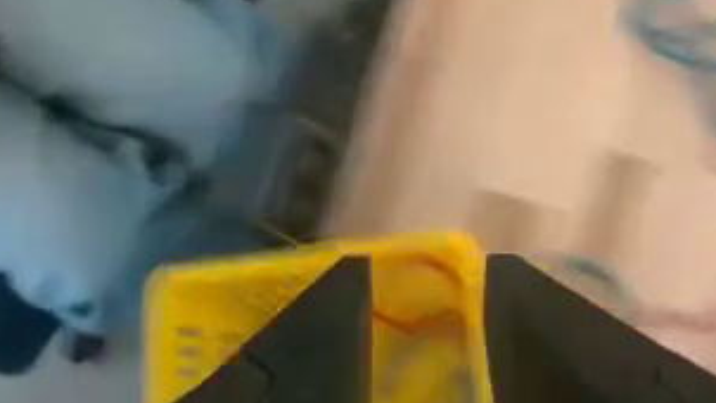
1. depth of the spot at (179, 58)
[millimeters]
~637 mm
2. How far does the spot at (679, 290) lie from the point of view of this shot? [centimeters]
~26.7 cm
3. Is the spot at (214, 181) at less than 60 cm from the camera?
yes
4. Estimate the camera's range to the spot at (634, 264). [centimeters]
~27.4 cm
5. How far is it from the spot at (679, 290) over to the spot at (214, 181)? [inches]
~6.6 in
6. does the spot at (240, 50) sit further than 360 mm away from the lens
yes
